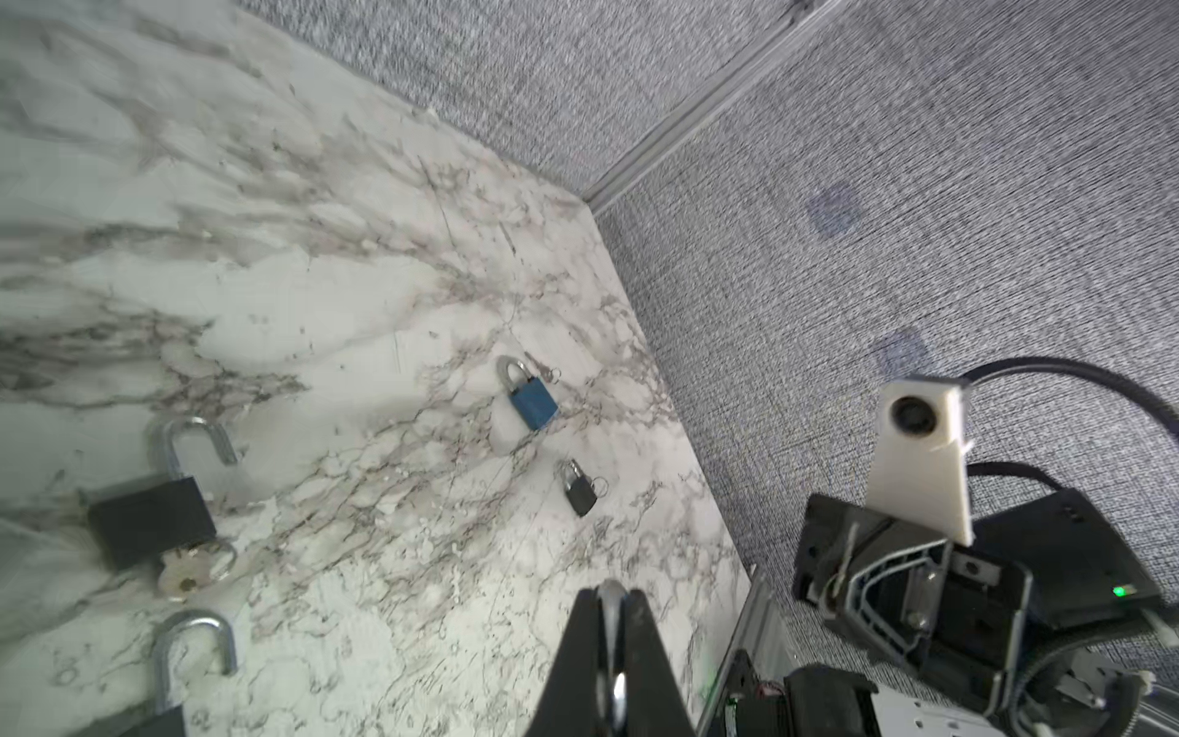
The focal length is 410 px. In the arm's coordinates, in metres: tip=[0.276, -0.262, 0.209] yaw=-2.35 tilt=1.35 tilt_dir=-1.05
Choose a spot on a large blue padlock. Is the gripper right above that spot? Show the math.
Large blue padlock: at (530, 397)
Spot straight below the gripper: (256, 712)
Error right in the picture ≈ 0.110 m
Error up in the picture ≈ 0.238 m
Picture right, in the arm's axes = (cos(yaw), sin(yaw)) = (cos(-2.35), sin(-2.35)) = (-0.703, -0.711)
Picture up, in the arm's axes = (-sin(yaw), cos(yaw)) = (0.711, -0.703)
Move = error right × picture right + error up × picture up = 0.110 × (-0.703, -0.711) + 0.238 × (0.711, -0.703) = (0.092, -0.246) m
New position = tip + move = (0.276, -0.262) + (0.092, -0.246) = (0.368, -0.508) m
Length of the move = √(0.092² + (-0.246)²) = 0.263 m
Lined up (within 0.02 m)? 0.263 ≥ 0.02, so no
